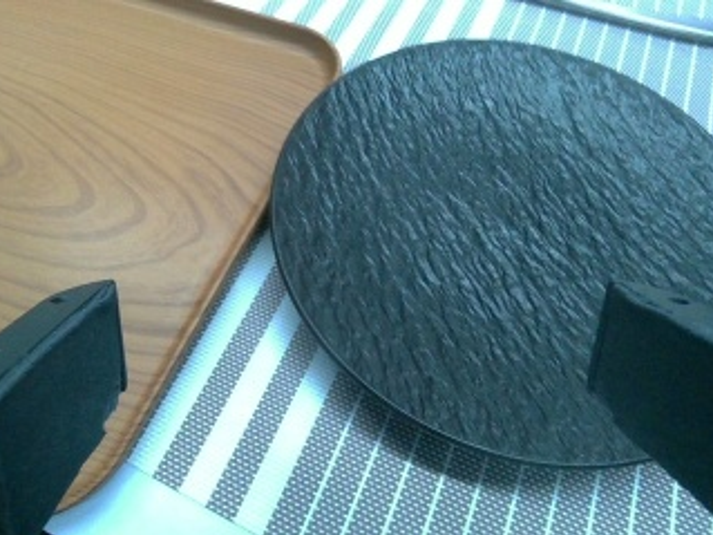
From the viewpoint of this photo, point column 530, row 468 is 7.2 inches away.
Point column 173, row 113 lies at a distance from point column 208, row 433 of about 6.5 inches.
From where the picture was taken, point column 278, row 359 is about 7.7 inches away.
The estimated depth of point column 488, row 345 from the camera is 7.4 inches.
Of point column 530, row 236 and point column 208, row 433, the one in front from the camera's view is point column 208, row 433.
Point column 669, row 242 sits 8.6 inches from the camera.
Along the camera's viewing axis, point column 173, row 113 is 9.8 inches out.
